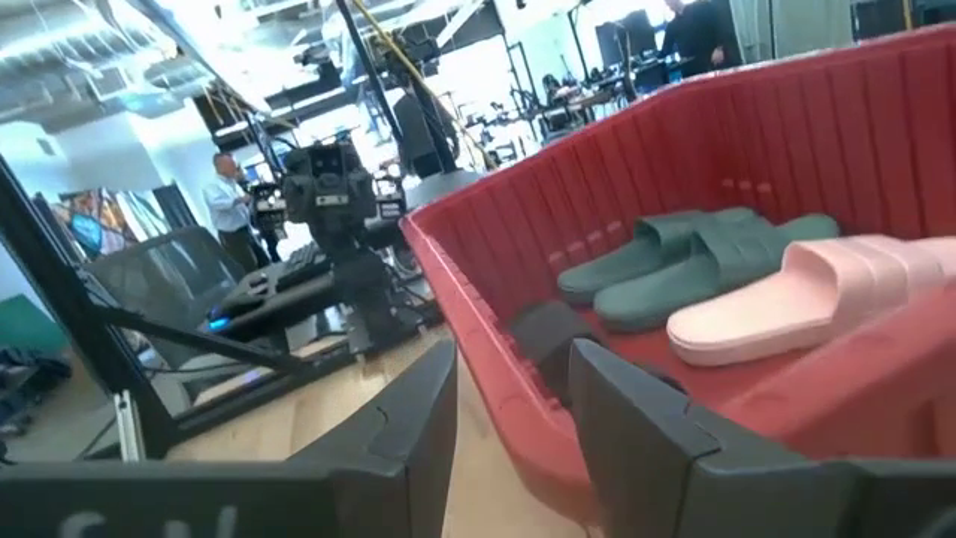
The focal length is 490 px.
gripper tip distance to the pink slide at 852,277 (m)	0.393
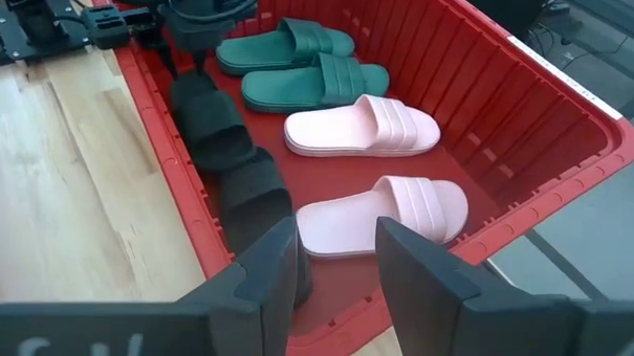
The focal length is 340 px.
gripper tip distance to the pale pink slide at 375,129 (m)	0.424
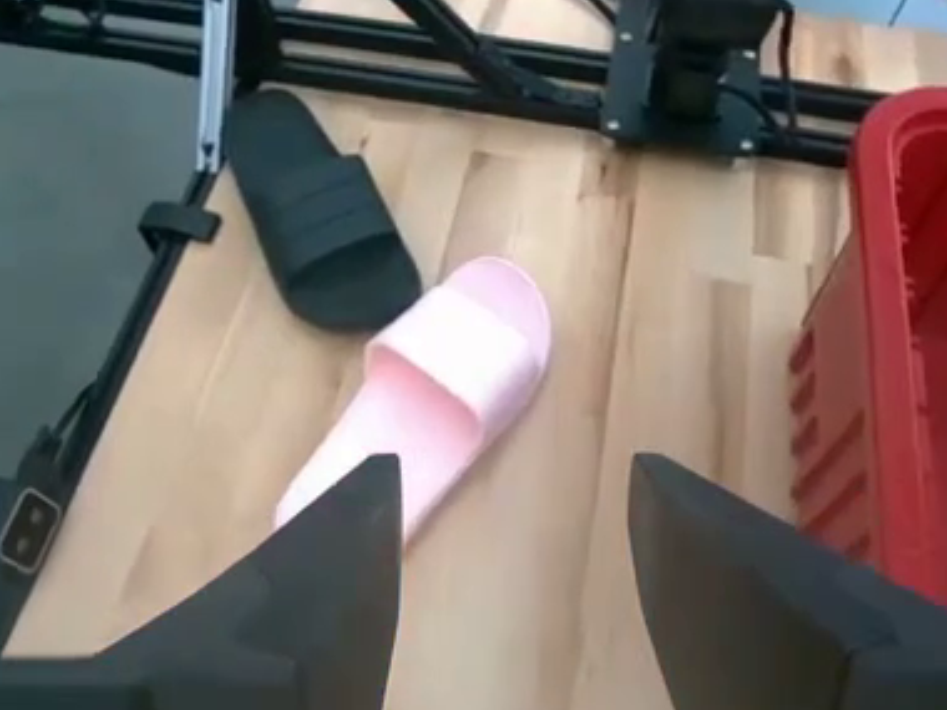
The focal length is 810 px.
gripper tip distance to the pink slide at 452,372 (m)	0.405
